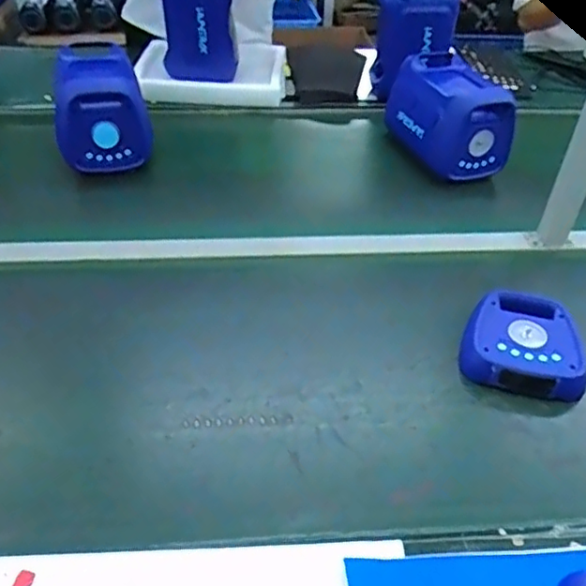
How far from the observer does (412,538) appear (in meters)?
0.643

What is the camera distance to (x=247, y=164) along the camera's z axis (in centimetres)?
132.9

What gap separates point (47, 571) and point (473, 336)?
22.55 inches

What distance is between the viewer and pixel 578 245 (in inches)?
41.11

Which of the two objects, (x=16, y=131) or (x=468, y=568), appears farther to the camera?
(x=16, y=131)

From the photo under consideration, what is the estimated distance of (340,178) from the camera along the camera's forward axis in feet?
4.657

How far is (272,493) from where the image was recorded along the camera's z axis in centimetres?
69.4

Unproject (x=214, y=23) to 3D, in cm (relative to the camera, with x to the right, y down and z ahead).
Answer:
(-15.5, -53.0, 122.8)

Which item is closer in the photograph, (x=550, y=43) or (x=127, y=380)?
(x=127, y=380)

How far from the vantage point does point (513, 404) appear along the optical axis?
788 millimetres

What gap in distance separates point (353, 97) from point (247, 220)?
0.359 metres

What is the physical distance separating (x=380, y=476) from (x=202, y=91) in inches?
36.33

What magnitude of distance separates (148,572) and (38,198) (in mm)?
790

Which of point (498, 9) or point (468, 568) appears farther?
point (498, 9)

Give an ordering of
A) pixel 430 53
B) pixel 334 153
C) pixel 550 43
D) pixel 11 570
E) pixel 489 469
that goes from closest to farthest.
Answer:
1. pixel 11 570
2. pixel 489 469
3. pixel 430 53
4. pixel 334 153
5. pixel 550 43

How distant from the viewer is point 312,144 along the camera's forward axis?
1.362 m

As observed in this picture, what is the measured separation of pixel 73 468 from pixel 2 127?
0.788 m

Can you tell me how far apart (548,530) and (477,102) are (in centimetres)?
68.5

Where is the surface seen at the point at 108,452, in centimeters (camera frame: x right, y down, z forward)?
(-21.7, 18.7, 71.9)

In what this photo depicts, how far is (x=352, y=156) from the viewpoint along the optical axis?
1.400m

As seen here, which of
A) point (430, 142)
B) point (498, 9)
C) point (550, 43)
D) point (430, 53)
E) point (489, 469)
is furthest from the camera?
point (498, 9)

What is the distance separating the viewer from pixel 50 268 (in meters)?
0.934

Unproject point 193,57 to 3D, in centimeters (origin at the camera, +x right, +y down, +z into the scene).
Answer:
(-20.7, -49.0, 129.6)
